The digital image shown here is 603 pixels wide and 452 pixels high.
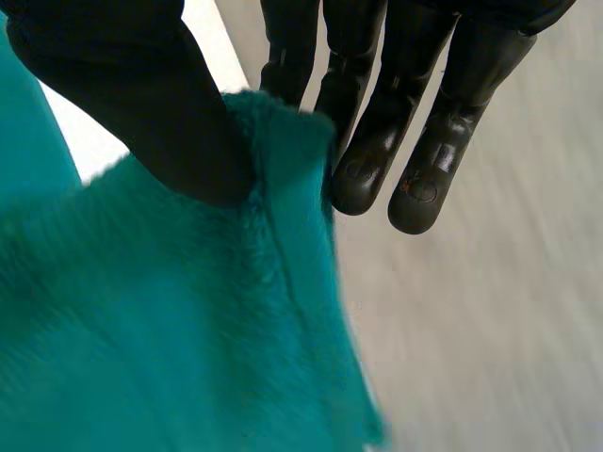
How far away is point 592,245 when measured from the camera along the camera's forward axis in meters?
0.47

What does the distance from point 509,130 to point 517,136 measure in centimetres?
1.3

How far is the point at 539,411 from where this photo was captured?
0.52m

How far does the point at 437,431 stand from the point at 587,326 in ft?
0.88

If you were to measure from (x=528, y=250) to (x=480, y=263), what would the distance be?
0.201 ft

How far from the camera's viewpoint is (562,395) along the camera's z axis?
1.660 ft

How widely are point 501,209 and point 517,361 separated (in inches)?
8.58

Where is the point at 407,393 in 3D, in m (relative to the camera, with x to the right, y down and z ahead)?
(0.173, 0.270, 0.585)

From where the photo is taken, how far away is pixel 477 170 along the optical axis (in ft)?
1.64

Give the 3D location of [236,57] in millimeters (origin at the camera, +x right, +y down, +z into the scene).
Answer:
(-99, -267, 598)

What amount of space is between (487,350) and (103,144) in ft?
1.80

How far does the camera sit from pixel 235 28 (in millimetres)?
595

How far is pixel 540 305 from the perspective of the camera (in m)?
0.50

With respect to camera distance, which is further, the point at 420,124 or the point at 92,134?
the point at 420,124

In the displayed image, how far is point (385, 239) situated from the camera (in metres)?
0.56

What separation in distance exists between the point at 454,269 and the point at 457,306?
5.5cm

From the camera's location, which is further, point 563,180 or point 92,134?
point 563,180

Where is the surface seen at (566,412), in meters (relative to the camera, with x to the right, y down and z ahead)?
(0.371, 0.263, 0.508)

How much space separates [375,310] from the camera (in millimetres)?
582

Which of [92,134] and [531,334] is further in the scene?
[531,334]

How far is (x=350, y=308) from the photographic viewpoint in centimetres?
59.6
